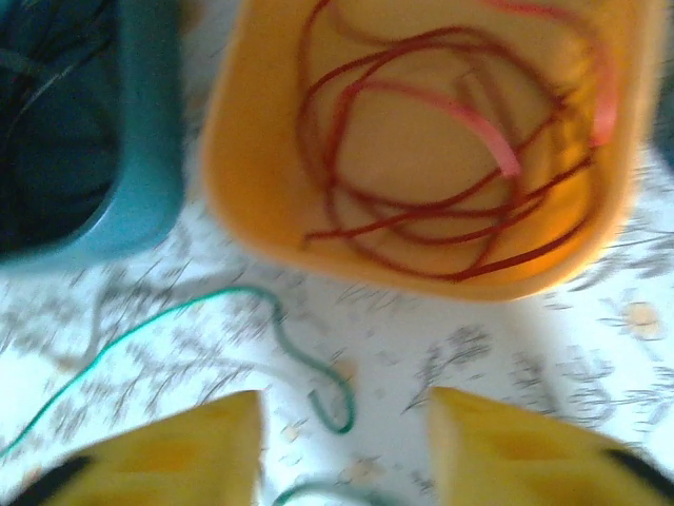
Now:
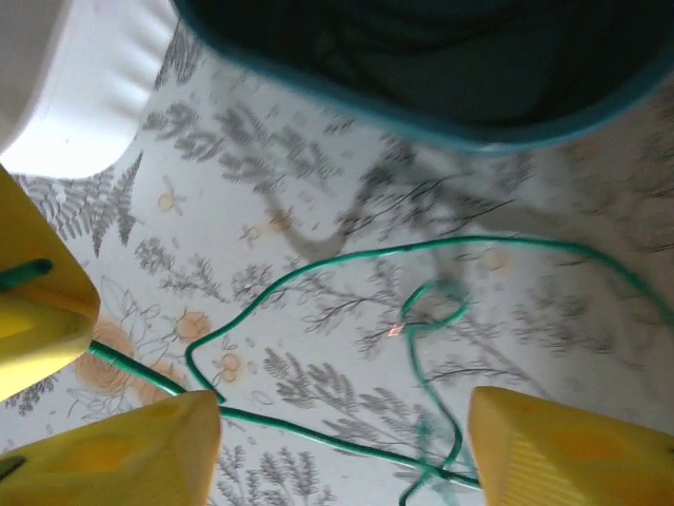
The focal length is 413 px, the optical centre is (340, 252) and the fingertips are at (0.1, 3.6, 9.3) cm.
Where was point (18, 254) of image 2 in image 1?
out of view
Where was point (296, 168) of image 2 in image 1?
[61, 321]
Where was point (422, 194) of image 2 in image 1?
[138, 291]
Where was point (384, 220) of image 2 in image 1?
[126, 320]
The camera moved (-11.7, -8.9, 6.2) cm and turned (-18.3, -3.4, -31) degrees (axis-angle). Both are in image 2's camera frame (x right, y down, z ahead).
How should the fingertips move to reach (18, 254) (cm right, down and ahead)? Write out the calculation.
In image 1: out of view, so can't triangulate
Depth: about 7.4 cm
Right of the camera = (x - centre x) * depth / focal length = (18 - 340) * 7.4 / 413 = -5.8 cm
Down from the camera = (y - centre y) * depth / focal length = (254 - 252) * 7.4 / 413 = 0.0 cm
Offset = (right, down, depth) - fingertips = (-5.8, 0.0, 7.4) - (0.1, 3.6, 9.3) = (-5.9, -3.6, -1.9) cm
Would closing now pinch that exact spot? no
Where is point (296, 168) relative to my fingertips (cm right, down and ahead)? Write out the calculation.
In image 1: (61, 321)
Lens distortion: small
Corrected for the turn = (61, 321) rotated by (18.3, 3.4, 31) degrees = (120, 44)
Disparity in x = 120 - 296 = -176 px
Pixels from centre = 120 - 340 = -220 px
Depth = (focal length * move right - pixels from centre * move ahead) / disparity = (413 * (-11.7) - (-220) * 6.2) / (-176) = (-4832.1 - (-1364)) / (-176) = -3468.1 / (-176) = 19.7 cm
Right of the camera = (x - centre x) * depth / focal length = (296 - 340) * 19.7 / 413 = -2.1 cm
Down from the camera = (y - centre y) * depth / focal length = (168 - 252) * 19.7 / 413 = -4.0 cm
Offset = (right, down, depth) - fingertips = (-2.1, -4.0, 19.7) - (0.1, 3.6, 9.3) = (-2.2, -7.6, 10.4) cm
Would closing now pinch that exact spot? no
